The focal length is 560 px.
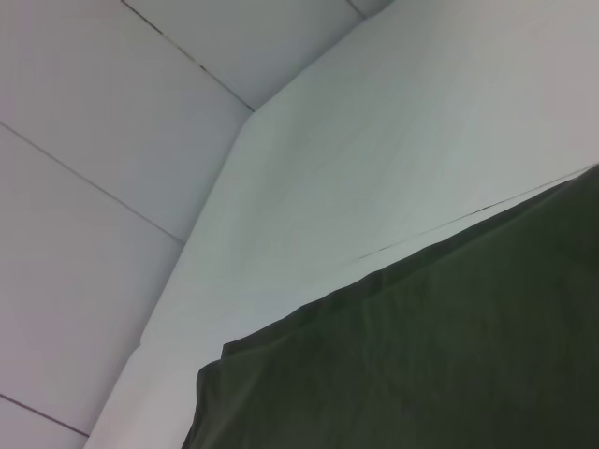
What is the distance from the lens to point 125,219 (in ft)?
3.499

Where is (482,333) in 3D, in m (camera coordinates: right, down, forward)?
(0.118, 0.071, 0.379)

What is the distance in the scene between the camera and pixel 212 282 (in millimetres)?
865

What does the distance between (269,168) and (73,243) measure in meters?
0.366

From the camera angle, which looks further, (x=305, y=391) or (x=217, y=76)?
(x=217, y=76)

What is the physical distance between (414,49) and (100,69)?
63.5 centimetres

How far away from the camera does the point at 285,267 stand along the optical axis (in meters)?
0.688

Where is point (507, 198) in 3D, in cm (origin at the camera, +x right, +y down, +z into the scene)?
(15.7, -2.2, 44.2)

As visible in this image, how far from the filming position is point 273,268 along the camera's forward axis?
28.12 inches

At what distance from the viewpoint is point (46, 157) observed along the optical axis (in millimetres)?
1000

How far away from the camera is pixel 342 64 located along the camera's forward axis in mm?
986

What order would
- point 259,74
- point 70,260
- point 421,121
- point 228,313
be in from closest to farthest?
point 421,121
point 228,313
point 70,260
point 259,74

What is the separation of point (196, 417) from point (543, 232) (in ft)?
1.352

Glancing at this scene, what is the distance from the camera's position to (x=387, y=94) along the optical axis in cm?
75.1

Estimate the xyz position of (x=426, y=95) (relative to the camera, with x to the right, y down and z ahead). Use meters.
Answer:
(0.140, -0.151, 0.657)

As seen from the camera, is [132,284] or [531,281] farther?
[132,284]

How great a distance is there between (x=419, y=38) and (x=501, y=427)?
585mm

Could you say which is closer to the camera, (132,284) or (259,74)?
(132,284)

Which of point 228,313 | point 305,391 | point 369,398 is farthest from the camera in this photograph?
point 228,313

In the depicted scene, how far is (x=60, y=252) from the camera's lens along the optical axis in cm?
97.8

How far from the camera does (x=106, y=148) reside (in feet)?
3.523

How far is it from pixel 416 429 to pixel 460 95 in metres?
0.359

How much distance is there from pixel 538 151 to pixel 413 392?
210mm
